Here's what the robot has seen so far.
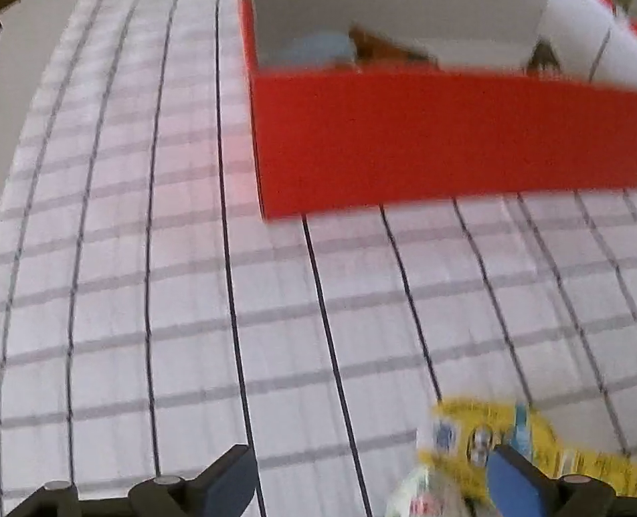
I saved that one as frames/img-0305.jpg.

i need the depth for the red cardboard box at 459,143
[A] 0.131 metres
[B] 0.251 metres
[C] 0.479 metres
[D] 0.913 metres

B

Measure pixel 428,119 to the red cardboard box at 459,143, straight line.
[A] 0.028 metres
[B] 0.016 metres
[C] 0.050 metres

A

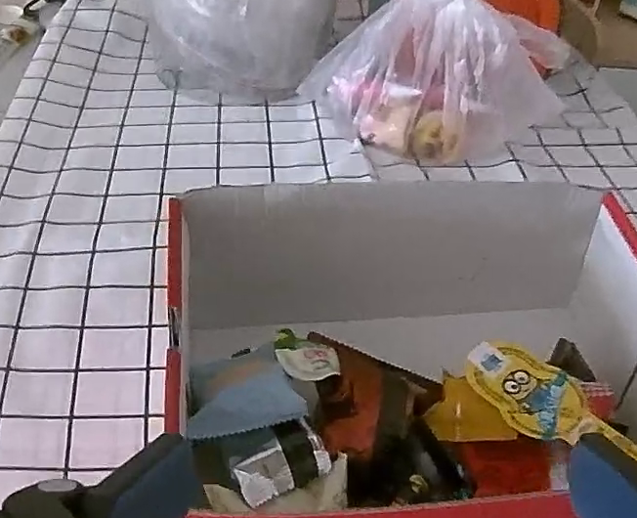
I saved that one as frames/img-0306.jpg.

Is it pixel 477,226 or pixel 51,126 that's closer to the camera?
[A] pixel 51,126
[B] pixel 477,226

B

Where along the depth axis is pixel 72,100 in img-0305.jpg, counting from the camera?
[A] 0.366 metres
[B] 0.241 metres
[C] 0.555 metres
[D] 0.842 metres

A

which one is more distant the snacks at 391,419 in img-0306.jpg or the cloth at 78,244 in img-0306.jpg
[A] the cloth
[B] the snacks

A

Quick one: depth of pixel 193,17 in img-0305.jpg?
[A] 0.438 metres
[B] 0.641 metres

A

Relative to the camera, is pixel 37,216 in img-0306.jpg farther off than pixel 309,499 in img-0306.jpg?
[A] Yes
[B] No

A

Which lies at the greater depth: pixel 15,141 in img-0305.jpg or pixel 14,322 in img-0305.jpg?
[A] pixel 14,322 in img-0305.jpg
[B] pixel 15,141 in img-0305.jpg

B

